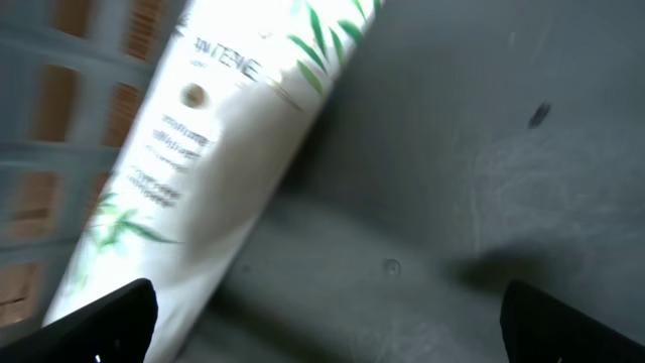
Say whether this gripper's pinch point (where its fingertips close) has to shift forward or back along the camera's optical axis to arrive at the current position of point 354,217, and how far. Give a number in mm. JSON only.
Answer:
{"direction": "forward", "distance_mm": 28}

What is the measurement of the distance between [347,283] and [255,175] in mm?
54

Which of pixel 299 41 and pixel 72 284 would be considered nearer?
pixel 299 41

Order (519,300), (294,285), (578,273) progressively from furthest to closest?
(294,285), (578,273), (519,300)

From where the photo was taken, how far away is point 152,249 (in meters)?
0.123

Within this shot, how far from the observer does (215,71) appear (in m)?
0.114

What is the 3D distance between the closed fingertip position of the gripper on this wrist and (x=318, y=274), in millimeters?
34

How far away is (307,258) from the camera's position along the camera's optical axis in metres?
0.130

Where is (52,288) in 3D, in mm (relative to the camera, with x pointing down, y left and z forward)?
(46, 117, 139)

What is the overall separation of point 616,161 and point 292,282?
0.380 ft

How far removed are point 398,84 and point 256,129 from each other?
0.053 m

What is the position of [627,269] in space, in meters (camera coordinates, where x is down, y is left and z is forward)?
(0.026, -0.090, 0.096)

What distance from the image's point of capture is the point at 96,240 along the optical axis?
130mm

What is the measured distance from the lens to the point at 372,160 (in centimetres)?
12.0

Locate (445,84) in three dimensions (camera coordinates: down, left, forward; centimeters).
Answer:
(-3.3, -4.1, 11.0)

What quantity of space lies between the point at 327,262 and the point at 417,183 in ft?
0.152

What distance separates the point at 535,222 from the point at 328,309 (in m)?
0.080

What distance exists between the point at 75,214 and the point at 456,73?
158 millimetres

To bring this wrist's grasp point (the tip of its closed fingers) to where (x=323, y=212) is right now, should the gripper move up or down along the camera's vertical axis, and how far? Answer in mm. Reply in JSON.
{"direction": "up", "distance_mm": 22}

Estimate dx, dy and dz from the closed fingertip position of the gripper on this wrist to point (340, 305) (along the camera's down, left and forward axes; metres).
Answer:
(0.014, -0.007, 0.032)

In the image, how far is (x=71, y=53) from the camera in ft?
0.371

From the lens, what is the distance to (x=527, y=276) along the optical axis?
4.15 inches

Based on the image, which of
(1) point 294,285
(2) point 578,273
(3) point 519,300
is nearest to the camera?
(3) point 519,300

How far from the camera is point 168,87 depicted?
4.76 inches

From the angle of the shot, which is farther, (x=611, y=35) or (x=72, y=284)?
(x=72, y=284)

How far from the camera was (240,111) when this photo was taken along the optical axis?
113 mm

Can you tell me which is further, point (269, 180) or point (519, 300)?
point (269, 180)
